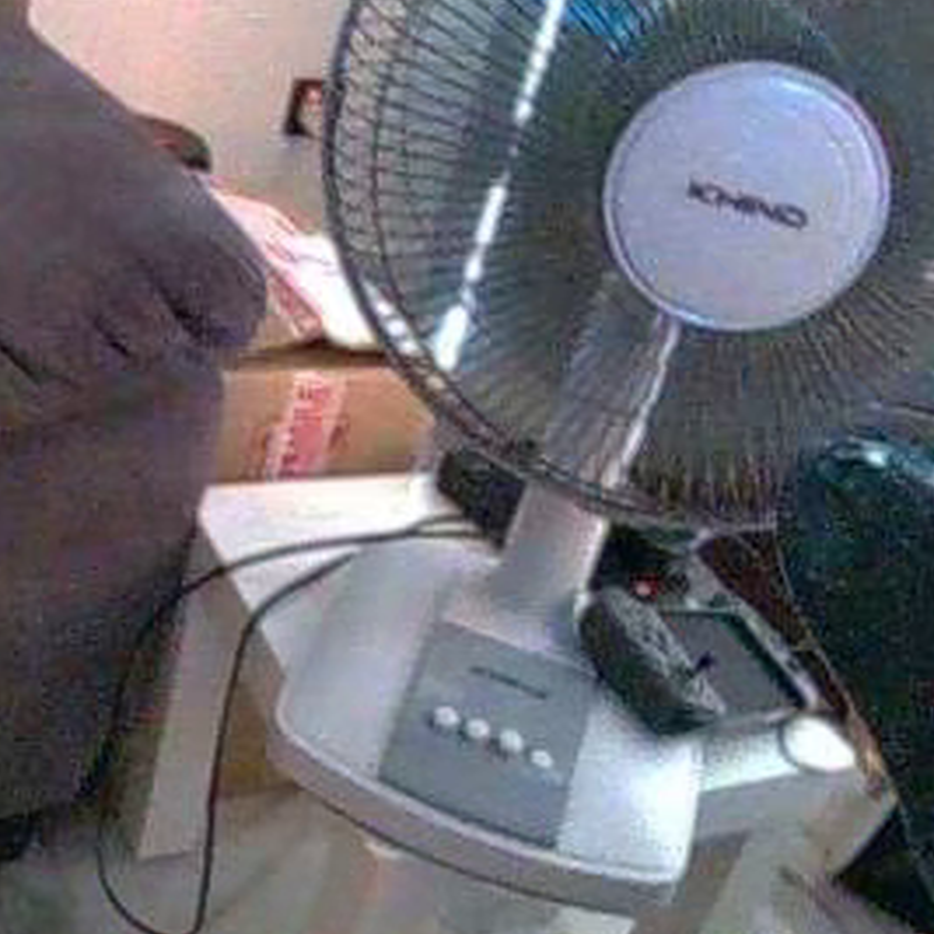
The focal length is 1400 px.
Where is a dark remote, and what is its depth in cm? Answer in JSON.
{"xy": [652, 669], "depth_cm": 81.8}
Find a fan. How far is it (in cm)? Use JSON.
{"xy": [760, 92], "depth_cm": 53.6}
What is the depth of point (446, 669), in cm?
82.5
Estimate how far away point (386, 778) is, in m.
0.772
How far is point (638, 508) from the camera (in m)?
0.684
